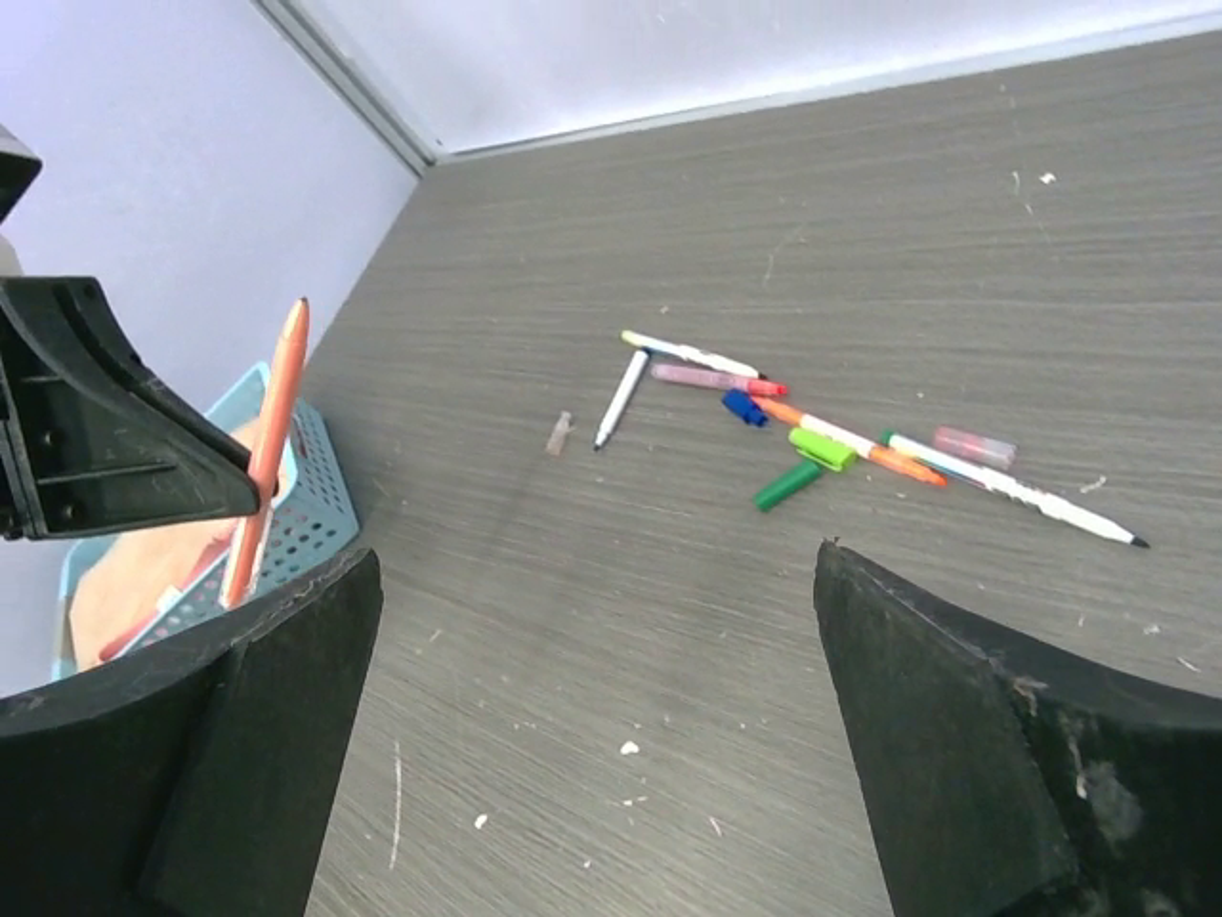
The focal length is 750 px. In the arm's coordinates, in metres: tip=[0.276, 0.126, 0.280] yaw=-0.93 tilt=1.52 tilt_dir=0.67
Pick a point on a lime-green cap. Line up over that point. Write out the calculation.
Lime-green cap: pixel (812, 447)
Where the gripper would land: (885, 812)
Gap right in the image ≈ 0.004 m
Gap up in the image ≈ 0.196 m
Image right, in the arm's axes = (cos(yaw), sin(yaw)) = (cos(-0.93), sin(-0.93)) = (0.598, -0.802)
Image up, in the arm's axes = (-sin(yaw), cos(yaw)) = (0.802, 0.598)
Move = gap right × image right + gap up × image up = 0.004 × (0.598, -0.802) + 0.196 × (0.802, 0.598) = (0.160, 0.114) m
Goal = tip + move = (0.276, 0.126) + (0.160, 0.114) = (0.436, 0.240) m
Distance to move = √(0.160² + 0.114²) = 0.196 m
Lined up already (within 0.02 m)? 0.196 ≥ 0.02, so no
